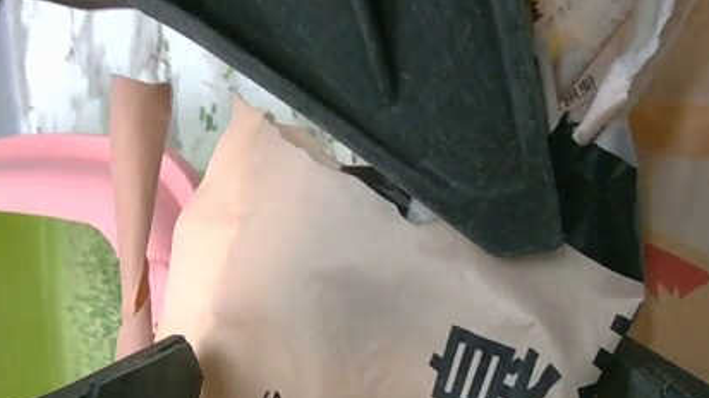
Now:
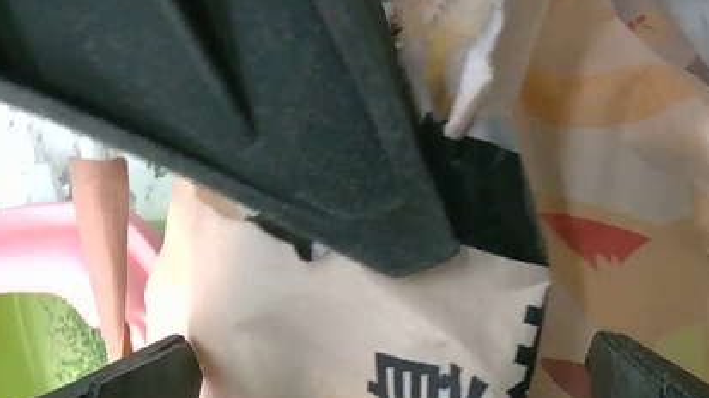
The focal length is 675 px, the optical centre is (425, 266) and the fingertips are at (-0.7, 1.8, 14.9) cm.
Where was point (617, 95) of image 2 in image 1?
out of view
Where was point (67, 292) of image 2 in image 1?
[101, 223]
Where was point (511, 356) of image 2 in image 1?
[590, 357]
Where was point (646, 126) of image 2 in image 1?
out of view
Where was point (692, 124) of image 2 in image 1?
out of view
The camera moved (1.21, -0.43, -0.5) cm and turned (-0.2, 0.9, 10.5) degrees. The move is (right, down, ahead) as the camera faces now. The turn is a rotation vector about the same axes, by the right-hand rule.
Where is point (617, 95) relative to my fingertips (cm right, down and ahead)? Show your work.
Match in image 1: out of view, so can't triangulate
Depth ~ 15.5 cm
Right of the camera = (x - centre x) * depth / focal length = (617 - 425) * 15.5 / 675 = 4.4 cm
Down from the camera = (y - centre y) * depth / focal length = (95 - 266) * 15.5 / 675 = -3.9 cm
Offset = (right, down, depth) - fingertips = (4.4, -3.9, 15.5) - (-0.7, 1.8, 14.9) = (5.1, -5.7, 0.6) cm
Would closing now pinch that exact spot? no
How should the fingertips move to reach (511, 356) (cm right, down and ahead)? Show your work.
Match in image 1: (590, 357)
Lens distortion: small
Without the rotation = (590, 357) rotated by (0.2, -0.9, -10.5) degrees = (592, 324)
Disparity in x = 592 - 511 = 81 px
Pixels from centre = 592 - 425 = 167 px
Depth = (focal length * move right - pixels from centre * move ahead) / disparity = (675 * 1.21 - 167 * (-0.5)) / 81 = (816.75 - (-83.5)) / 81 = 900.25 / 81 = 11.1 cm
Right of the camera = (x - centre x) * depth / focal length = (511 - 425) * 11.1 / 675 = 1.4 cm
Down from the camera = (y - centre y) * depth / focal length = (356 - 266) * 11.1 / 675 = 1.5 cm
Offset = (right, down, depth) - fingertips = (1.4, 1.5, 11.1) - (-0.7, 1.8, 14.9) = (2.1, -0.3, -3.8) cm
Would closing now pinch that exact spot? no
